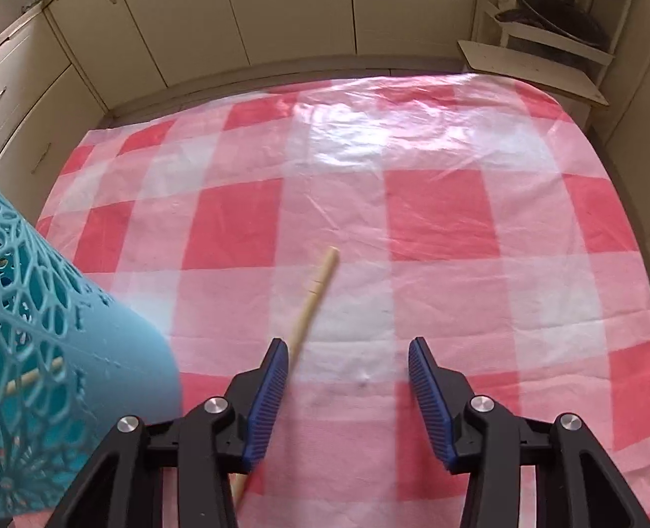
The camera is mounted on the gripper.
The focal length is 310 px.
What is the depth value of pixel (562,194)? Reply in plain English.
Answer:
That's 139 mm.
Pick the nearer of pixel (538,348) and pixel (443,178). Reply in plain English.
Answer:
It's pixel (538,348).
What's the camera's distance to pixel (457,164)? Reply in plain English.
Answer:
About 158 mm from the camera.
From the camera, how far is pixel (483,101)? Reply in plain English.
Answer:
Estimated at 176 mm.
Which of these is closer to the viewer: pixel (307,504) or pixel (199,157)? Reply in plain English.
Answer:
Pixel (307,504), it seems.
